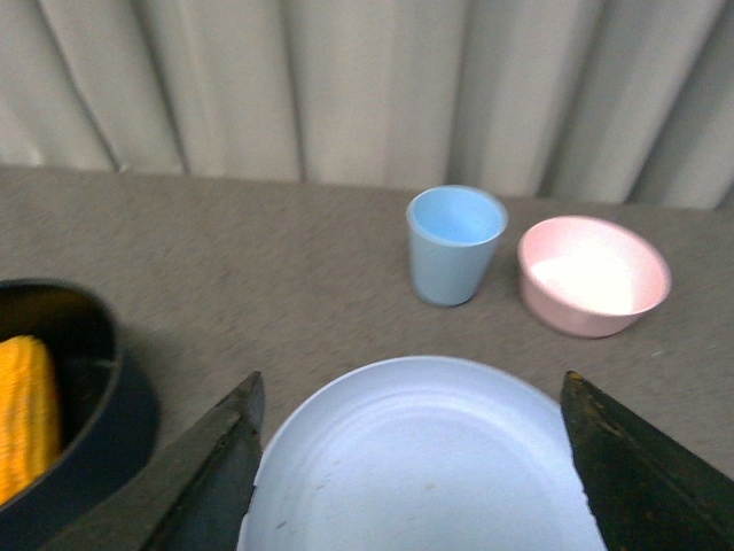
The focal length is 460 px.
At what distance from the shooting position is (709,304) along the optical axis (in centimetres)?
41.5

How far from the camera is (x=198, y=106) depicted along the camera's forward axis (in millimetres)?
510

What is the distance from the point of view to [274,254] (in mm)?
470

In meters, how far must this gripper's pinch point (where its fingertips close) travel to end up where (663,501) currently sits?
0.050

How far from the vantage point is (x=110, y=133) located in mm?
528

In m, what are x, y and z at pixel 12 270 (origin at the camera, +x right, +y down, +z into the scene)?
(-0.359, -0.011, 0.456)

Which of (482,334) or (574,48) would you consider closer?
(482,334)

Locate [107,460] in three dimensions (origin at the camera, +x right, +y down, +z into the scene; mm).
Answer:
(-149, 103, 259)

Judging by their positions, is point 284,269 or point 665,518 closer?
point 665,518

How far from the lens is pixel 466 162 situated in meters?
0.548

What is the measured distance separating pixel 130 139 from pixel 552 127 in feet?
1.575

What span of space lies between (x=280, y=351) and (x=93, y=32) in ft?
1.175

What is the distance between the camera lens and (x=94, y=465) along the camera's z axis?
0.249 metres

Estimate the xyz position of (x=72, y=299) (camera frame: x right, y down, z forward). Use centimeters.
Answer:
(-20.3, 1.2, 31.1)

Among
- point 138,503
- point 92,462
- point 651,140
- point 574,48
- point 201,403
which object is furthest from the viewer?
point 651,140

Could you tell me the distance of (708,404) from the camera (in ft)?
1.125

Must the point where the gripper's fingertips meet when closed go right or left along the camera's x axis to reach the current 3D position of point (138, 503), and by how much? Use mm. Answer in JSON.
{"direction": "left", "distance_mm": 40}

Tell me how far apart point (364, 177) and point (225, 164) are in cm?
16.9

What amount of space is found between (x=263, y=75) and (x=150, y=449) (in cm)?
36.5

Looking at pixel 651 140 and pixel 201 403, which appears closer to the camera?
pixel 201 403

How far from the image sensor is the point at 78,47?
0.445 m

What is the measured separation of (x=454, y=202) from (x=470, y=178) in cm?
16.9

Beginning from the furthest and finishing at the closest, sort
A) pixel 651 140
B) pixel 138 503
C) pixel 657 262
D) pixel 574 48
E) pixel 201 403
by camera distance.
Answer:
pixel 651 140, pixel 574 48, pixel 657 262, pixel 201 403, pixel 138 503

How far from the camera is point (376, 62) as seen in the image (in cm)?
44.6

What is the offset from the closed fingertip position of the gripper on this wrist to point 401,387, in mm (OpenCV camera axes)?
(17, 55, 234)

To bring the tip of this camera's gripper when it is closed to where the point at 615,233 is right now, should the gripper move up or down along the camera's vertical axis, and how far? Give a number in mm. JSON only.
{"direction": "up", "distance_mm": 66}

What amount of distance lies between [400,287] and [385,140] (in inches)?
6.97
